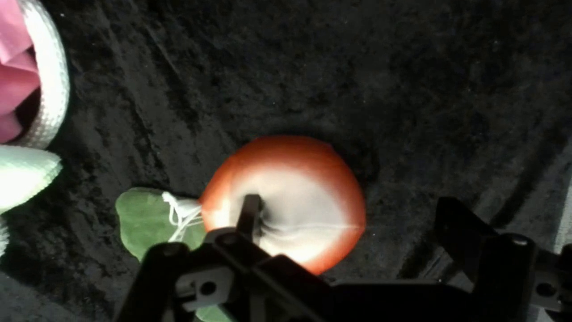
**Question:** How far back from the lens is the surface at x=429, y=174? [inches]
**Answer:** 7.8 in

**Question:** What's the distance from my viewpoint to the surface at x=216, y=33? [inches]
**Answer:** 7.1 in

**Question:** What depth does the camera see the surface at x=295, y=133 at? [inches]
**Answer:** 7.8 in

